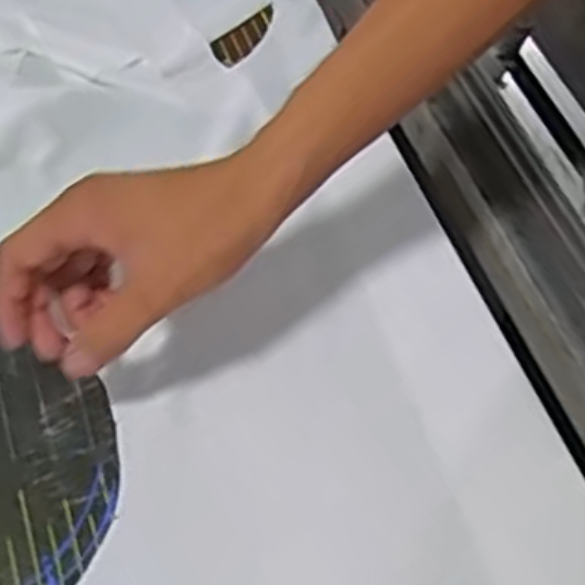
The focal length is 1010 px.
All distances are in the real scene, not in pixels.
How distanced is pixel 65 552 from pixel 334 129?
0.772 ft

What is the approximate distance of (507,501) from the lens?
54.5 centimetres

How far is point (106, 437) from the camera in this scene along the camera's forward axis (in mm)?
521

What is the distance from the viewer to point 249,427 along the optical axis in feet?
1.76

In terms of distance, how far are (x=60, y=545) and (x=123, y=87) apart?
11.67 inches

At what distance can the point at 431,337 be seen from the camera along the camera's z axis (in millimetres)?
575

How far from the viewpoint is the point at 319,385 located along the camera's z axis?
0.56m

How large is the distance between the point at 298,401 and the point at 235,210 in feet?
0.44

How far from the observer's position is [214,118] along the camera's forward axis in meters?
0.65

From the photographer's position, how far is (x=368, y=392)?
0.56 meters

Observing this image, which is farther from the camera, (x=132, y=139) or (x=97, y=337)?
(x=132, y=139)

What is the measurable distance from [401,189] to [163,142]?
15.4 centimetres

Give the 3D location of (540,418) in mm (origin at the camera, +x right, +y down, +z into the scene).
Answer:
(126, 62, 563)

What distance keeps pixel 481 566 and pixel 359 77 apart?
244mm

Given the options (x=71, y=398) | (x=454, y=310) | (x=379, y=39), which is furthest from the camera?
(x=454, y=310)

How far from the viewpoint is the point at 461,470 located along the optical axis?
54.9cm

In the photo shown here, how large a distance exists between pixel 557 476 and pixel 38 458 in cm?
26.1

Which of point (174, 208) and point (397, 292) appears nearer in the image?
point (174, 208)

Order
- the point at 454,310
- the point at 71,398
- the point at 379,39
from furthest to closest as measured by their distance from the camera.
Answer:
the point at 454,310
the point at 71,398
the point at 379,39

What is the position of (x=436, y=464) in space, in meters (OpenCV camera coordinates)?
(0.071, 0.085, 0.548)

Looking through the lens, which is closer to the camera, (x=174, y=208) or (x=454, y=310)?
(x=174, y=208)

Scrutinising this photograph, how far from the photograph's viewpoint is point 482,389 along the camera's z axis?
567 millimetres

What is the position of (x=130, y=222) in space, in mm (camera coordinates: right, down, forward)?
(-74, -32, 461)
